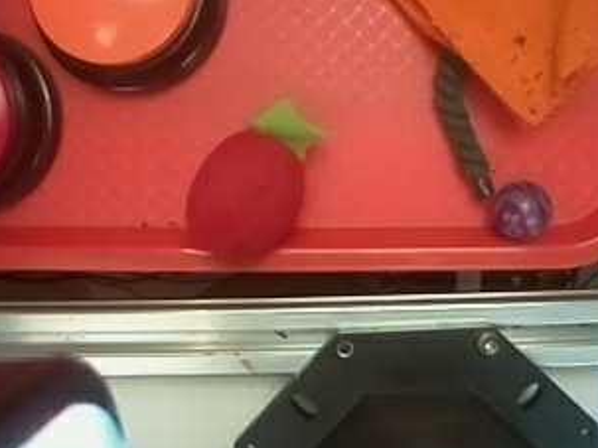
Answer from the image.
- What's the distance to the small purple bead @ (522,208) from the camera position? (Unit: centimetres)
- 28.1cm
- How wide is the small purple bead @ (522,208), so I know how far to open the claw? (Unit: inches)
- 1.0in
